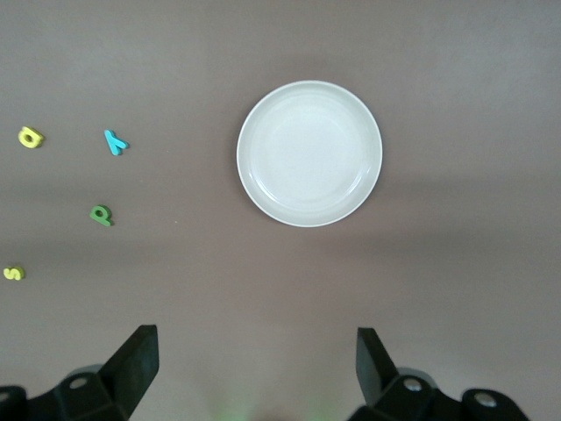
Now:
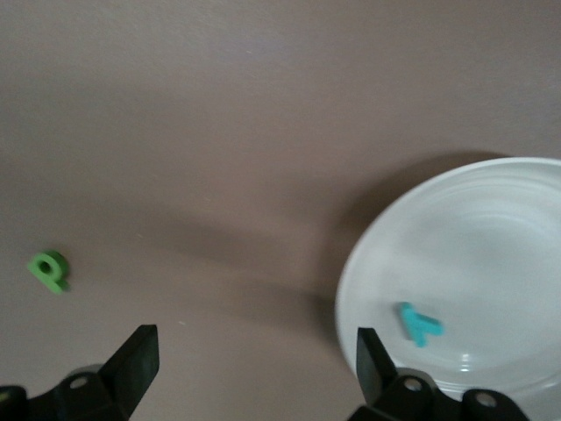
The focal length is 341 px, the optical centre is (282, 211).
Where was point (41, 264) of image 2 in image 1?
[96, 212]
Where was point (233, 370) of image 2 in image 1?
[211, 241]
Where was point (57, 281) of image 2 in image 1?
[106, 219]
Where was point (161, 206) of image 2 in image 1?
[148, 161]
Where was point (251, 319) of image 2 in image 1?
[210, 208]
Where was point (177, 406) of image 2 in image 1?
[189, 274]
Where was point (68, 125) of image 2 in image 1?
[92, 135]
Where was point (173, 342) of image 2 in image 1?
[176, 235]
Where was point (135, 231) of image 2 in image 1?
[139, 179]
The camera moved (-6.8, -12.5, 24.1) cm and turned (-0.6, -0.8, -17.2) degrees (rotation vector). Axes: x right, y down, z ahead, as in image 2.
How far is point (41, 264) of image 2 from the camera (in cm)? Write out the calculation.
In image 1: (96, 212)
Lens distortion: small
Corrected for the turn = (96, 212) rotated by (0.6, 0.8, 17.2) degrees = (110, 155)
Disparity in y = 155 - 264 = -109 px
Pixels from centre = 155 - 211 = -56 px
Depth = (focal length · move down - pixels from centre · move ahead) / disparity = (341 · (-12.5) - (-56) · 24.1) / (-109) = (-4262.5 - (-1349.6)) / (-109) = -2912.9 / (-109) = 26.7 cm
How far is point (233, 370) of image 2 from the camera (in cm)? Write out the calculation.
In image 1: (211, 241)
Lens distortion: small
Corrected for the turn = (211, 241) rotated by (0.6, 0.8, 17.2) degrees = (211, 216)
Disparity in y = 216 - 370 = -154 px
Pixels from centre = 216 - 211 = 5 px
Depth = (focal length · move down - pixels from centre · move ahead) / disparity = (341 · (-12.5) - 5 · 24.1) / (-154) = (-4262.5 - 120.5) / (-154) = -4383 / (-154) = 28.5 cm
